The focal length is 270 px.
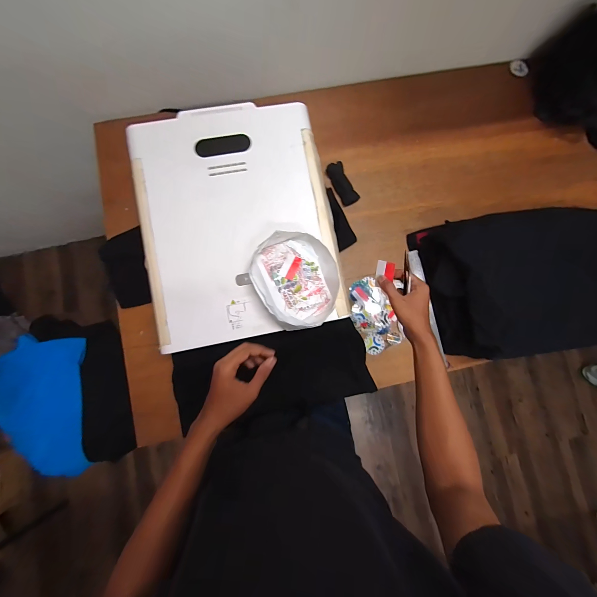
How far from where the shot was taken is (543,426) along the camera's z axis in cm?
152.4

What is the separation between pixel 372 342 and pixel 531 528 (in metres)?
1.66

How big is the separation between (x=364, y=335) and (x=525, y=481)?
1.56m

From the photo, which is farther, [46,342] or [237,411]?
[46,342]

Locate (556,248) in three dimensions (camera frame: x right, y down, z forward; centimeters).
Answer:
(70.1, -13.7, 72.9)

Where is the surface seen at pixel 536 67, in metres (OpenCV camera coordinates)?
(0.757, -0.737, 0.854)

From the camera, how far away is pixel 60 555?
126.0 cm

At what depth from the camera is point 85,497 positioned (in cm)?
130.8

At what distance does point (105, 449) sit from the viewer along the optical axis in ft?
2.83

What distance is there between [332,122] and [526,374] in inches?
67.85

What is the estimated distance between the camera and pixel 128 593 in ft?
1.04

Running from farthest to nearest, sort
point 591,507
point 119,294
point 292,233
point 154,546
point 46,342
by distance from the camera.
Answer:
point 591,507
point 46,342
point 119,294
point 292,233
point 154,546

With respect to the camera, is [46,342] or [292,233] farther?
[46,342]

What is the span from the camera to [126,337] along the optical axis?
68.3 cm

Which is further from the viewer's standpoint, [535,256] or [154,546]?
[535,256]

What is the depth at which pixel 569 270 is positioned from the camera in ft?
2.36

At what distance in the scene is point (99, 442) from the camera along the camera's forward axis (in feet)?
2.79

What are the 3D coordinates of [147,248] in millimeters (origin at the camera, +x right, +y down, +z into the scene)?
(-319, -106, 566)

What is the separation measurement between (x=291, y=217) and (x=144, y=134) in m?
0.37

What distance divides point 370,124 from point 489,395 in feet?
5.02

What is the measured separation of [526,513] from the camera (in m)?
1.44

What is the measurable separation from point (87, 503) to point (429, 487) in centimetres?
168.7

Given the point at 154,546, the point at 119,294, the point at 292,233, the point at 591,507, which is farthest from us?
the point at 591,507
